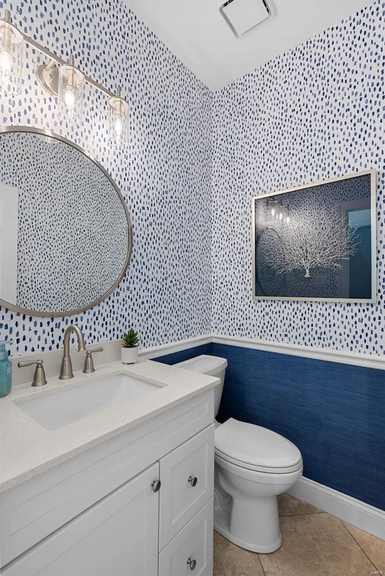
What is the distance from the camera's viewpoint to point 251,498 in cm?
146

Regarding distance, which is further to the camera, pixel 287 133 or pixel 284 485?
pixel 287 133

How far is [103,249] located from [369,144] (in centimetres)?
150

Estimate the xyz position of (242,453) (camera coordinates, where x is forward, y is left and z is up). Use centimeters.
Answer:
(144, -24, -80)

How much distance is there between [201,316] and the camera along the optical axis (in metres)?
2.10

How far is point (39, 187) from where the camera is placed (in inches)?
47.6

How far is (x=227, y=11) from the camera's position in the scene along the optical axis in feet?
5.16

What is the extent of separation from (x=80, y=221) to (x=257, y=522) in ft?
5.52

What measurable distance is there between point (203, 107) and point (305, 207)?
1074 millimetres

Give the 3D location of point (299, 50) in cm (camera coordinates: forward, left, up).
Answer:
(180, -65, 145)

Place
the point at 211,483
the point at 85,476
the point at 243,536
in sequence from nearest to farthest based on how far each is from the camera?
the point at 85,476, the point at 211,483, the point at 243,536

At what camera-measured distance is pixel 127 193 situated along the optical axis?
1574mm

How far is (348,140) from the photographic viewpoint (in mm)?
1635

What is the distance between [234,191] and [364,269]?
101cm

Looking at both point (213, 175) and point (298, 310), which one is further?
point (213, 175)

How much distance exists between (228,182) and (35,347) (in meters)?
1.64

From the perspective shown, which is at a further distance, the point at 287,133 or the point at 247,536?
the point at 287,133

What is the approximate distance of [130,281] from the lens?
1591mm

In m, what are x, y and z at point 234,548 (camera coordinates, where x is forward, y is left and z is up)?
(1.47, -0.21, -1.30)

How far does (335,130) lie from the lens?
1672 mm

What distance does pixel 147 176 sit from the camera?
1684 millimetres

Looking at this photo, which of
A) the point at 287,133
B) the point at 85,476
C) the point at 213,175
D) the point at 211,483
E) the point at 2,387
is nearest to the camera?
the point at 85,476

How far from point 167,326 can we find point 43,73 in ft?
4.42
